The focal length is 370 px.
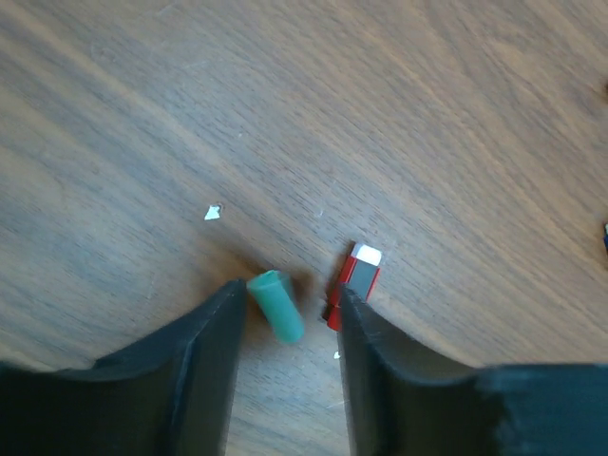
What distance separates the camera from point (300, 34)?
16.1cm

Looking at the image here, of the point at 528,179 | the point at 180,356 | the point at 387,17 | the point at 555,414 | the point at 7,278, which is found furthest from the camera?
the point at 528,179

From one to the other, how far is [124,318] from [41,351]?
3.4cm

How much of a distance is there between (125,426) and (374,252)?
0.411ft

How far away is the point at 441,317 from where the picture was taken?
0.185 meters

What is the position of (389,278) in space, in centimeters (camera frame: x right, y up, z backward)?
(3.8, -2.3, -17.7)

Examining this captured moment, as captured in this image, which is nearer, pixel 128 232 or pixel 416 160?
pixel 128 232

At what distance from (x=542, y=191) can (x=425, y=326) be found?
0.095 meters

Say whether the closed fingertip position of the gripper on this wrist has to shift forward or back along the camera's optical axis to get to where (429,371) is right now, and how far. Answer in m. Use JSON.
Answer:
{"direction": "back", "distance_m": 0.082}

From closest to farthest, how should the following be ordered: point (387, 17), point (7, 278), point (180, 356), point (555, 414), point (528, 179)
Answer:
point (555, 414), point (180, 356), point (7, 278), point (387, 17), point (528, 179)

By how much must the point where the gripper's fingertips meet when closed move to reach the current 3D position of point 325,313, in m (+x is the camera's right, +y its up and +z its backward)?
(0.015, -0.014, -0.024)

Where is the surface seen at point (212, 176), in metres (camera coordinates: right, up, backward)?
(-0.042, 0.023, -0.157)

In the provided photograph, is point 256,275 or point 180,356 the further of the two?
point 256,275

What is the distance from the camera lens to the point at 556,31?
0.188 metres

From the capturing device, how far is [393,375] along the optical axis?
2.44 inches

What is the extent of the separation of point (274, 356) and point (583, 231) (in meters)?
0.178

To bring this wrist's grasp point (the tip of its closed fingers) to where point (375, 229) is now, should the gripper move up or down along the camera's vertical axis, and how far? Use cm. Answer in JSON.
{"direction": "up", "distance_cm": 2.5}

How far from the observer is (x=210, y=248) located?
159mm

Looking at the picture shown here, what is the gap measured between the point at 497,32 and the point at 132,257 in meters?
0.200

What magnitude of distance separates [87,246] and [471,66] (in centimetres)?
19.2

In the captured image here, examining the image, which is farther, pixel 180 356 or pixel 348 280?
pixel 348 280

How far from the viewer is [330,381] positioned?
0.175m

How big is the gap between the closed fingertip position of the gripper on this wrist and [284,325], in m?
0.015

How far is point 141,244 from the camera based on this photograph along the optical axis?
15.3 cm

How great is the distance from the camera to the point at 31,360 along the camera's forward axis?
0.147 metres

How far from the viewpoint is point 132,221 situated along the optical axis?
152mm

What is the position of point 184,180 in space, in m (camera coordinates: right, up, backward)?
(-0.053, 0.021, -0.155)
